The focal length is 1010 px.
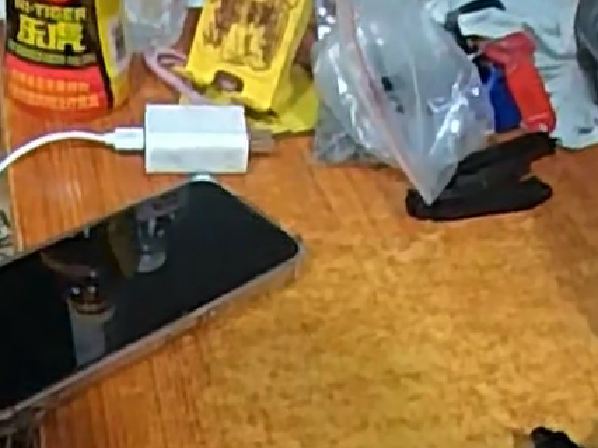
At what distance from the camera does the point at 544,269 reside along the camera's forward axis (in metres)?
0.490

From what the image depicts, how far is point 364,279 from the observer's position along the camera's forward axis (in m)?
0.471

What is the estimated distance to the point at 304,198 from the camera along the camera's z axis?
512mm

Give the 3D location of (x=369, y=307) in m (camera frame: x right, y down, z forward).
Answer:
(0.031, 0.037, 0.454)

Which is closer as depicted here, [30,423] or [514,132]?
[30,423]

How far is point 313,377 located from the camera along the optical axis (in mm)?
417

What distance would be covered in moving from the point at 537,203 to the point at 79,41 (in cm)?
25.4

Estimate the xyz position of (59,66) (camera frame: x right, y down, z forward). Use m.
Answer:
(-0.128, -0.084, 0.534)

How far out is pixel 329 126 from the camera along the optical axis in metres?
0.541

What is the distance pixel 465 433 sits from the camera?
1.317 feet

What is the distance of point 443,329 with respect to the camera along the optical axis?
0.448 m

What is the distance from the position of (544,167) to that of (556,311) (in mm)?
119

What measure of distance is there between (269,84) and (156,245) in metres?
0.208

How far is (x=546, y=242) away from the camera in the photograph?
0.510 meters

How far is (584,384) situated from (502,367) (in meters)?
0.034

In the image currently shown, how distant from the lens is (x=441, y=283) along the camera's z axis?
471 millimetres

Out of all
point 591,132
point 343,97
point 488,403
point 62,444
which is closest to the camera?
point 62,444

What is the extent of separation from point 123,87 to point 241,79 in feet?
0.220

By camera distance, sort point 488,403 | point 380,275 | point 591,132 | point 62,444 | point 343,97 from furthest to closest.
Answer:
point 591,132
point 343,97
point 380,275
point 488,403
point 62,444

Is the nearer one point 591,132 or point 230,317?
point 230,317

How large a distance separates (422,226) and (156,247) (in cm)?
27.0

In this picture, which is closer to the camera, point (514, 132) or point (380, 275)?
point (380, 275)

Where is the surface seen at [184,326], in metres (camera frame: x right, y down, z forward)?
(-0.048, 0.043, 0.422)
